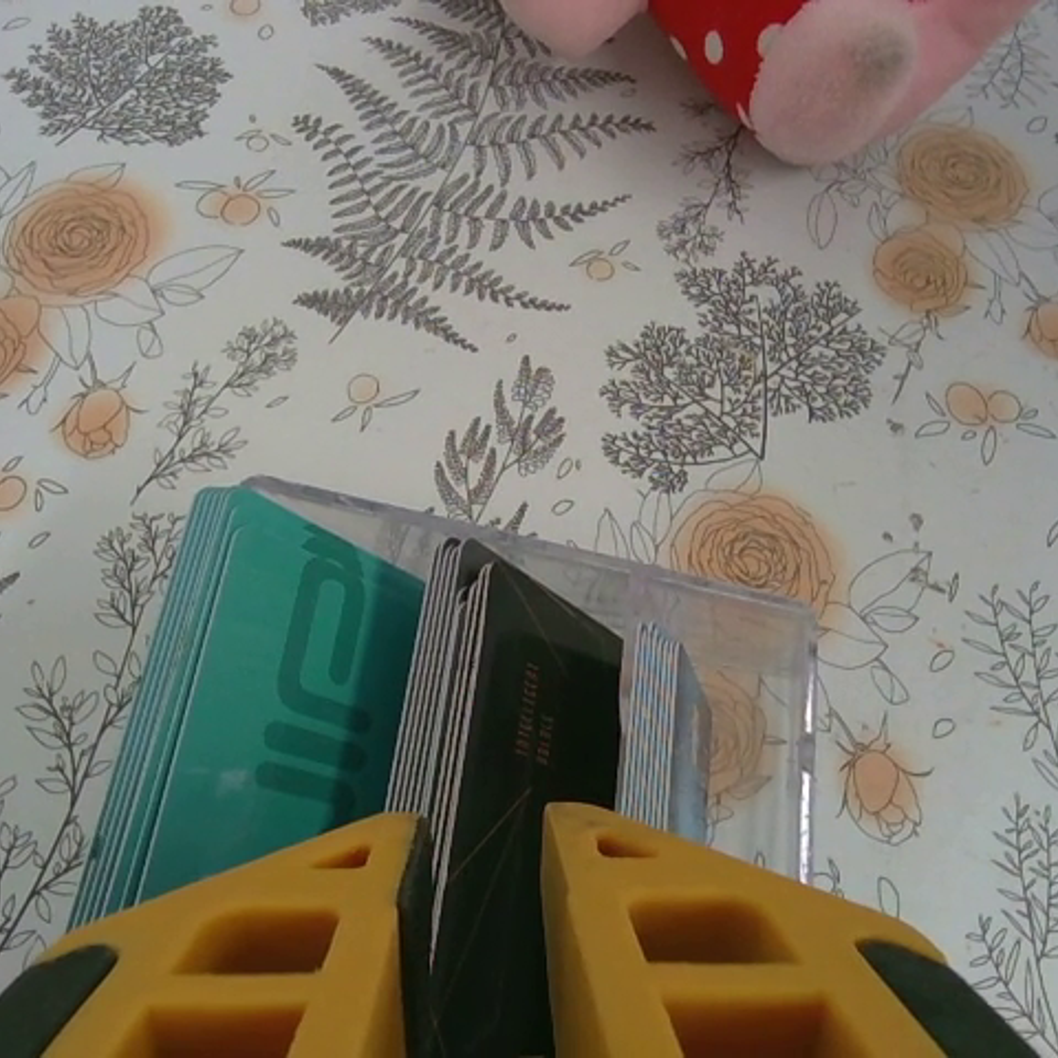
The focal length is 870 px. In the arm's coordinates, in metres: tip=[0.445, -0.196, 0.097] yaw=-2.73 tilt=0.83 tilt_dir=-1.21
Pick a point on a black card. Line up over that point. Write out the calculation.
Black card: at (521, 706)
Where the gripper would land: (475, 858)
Error right in the image ≈ 0.008 m
Error up in the image ≈ 0.023 m
Image right, in the arm's axes = (cos(yaw), sin(yaw)) = (cos(-2.73), sin(-2.73)) = (-0.916, -0.400)
Image up, in the arm's axes = (-sin(yaw), cos(yaw)) = (0.400, -0.916)
Move = error right · image right + error up · image up = 0.008 · (-0.916, -0.400) + 0.023 · (0.400, -0.916) = (0.002, -0.024) m
New position = tip + move = (0.445, -0.196) + (0.002, -0.024) = (0.447, -0.220) m
Distance to move = √(0.002² + (-0.024)²) = 0.024 m
Already lined up (within 0.02 m)? 0.024 ≥ 0.02, so no
